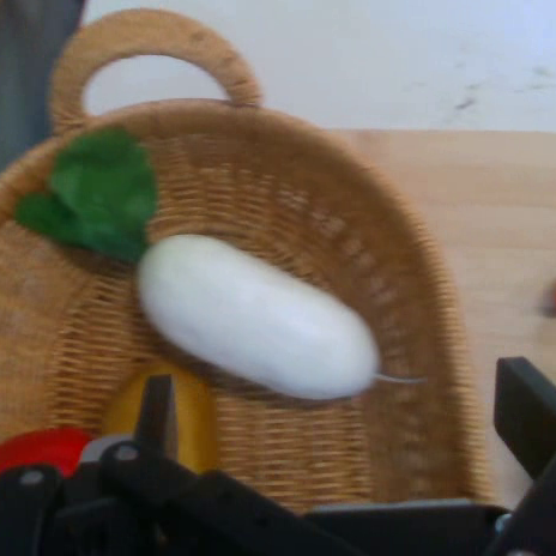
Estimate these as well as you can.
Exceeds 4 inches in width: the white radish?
No
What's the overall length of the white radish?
5.1 inches
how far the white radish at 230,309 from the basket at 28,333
5.1 inches
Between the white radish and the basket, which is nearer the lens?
The white radish
